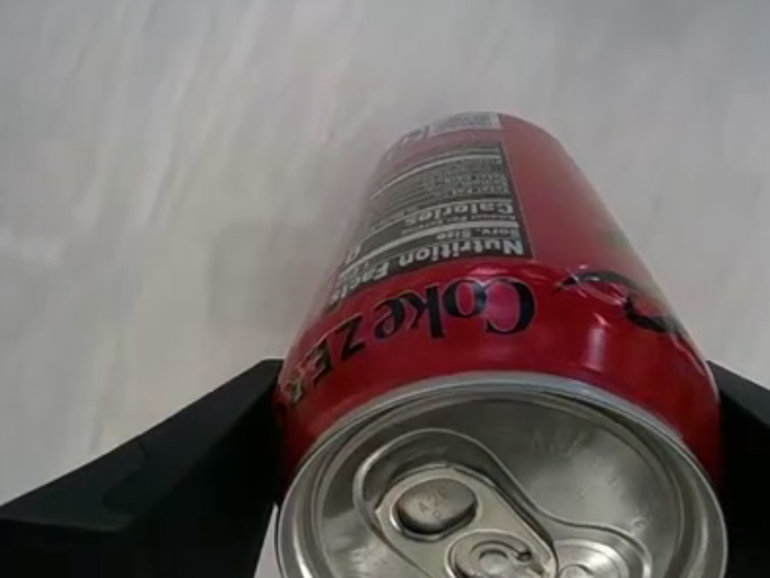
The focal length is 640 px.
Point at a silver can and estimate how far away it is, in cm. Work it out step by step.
Location: (500, 502)
Endpoints: (287, 499), (716, 499)
Apparent span = 716 − 287 = 429 px
Real span ≈ 5.1 cm
Depth = focal length × real span ÷ apparent span = 640 × 5.1 ÷ 429 = 7.6 cm
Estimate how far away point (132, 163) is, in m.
0.18
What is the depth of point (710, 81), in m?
0.19
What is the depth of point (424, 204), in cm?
10.3
